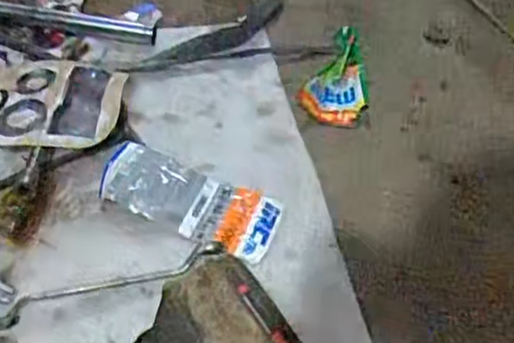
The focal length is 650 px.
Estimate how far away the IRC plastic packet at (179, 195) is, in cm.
63.7
